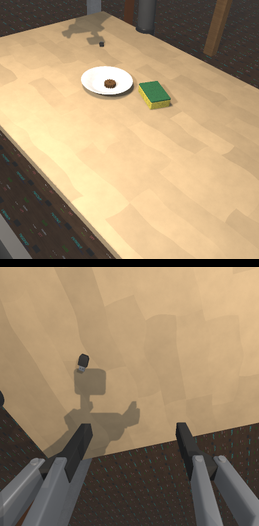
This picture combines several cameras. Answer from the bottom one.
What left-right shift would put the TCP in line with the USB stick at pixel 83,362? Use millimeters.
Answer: 120 mm to the left
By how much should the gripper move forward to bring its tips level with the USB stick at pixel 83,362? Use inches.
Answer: about 8.3 in
